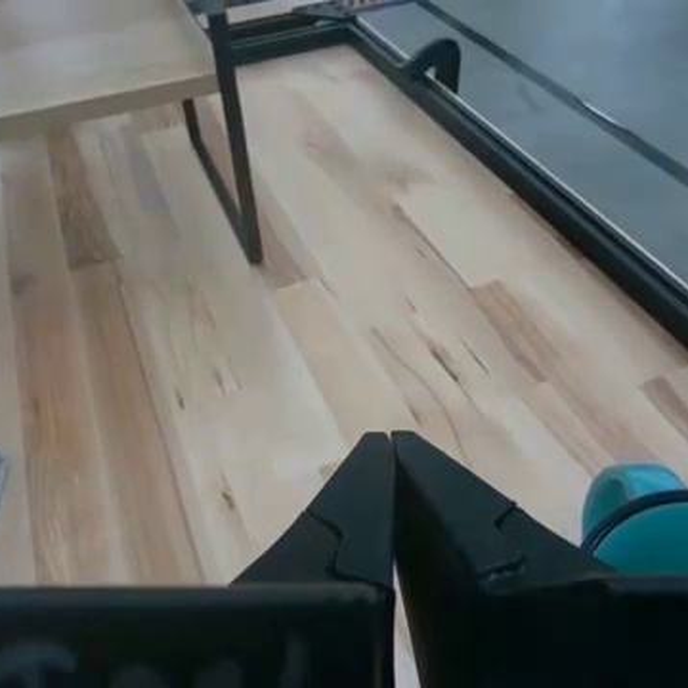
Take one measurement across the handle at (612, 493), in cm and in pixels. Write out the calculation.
Real size ≈ 3.8 cm
Edges: (584, 508), (664, 468)
Size in pixels = sqrt((664 - 584)^2 + (508 - 468)^2) = 89 px
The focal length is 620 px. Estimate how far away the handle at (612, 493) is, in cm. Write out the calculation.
Depth = focal length * real size / size in pixels = 620 * 3.8 / 89 = 26.5 cm
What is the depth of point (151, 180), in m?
0.548
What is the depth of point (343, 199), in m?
0.517
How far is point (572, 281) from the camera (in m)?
0.440
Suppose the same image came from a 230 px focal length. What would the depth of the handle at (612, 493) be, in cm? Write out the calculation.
Depth = focal length * real size / size in pixels = 230 * 3.8 / 89 = 9.8 cm
